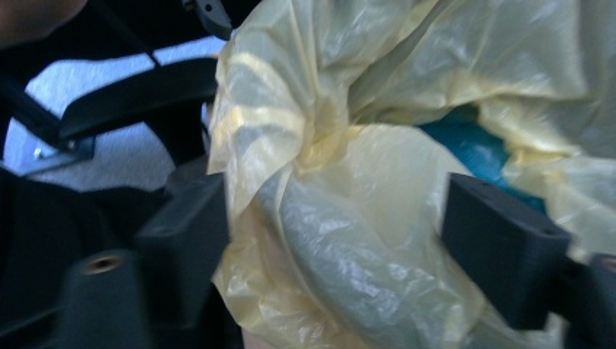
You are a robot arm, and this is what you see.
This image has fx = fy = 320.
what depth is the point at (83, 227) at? 0.345 m
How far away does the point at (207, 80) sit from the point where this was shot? 0.485 m
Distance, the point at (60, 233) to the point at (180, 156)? 0.280 m
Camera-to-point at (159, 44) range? 1.239 m
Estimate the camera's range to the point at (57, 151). 1.264 m
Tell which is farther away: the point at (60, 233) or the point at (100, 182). the point at (100, 182)
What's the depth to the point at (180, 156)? 0.579 m
